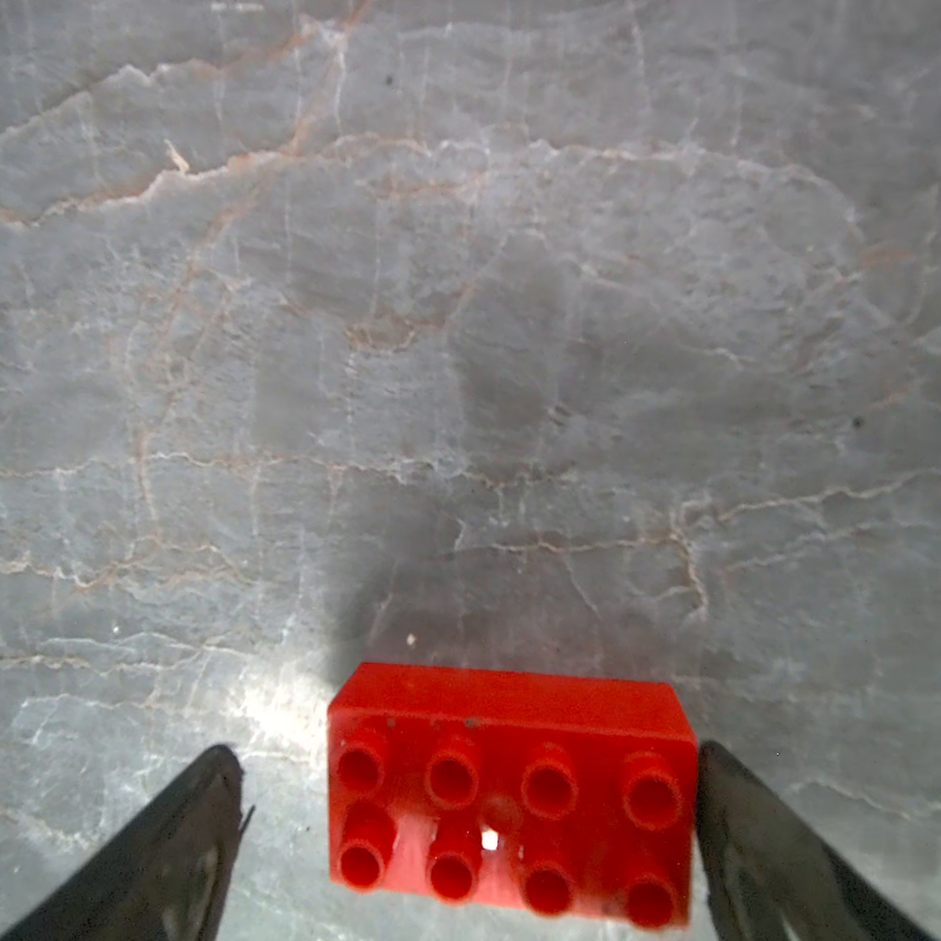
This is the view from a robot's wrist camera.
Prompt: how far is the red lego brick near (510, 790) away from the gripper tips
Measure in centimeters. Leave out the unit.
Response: 1

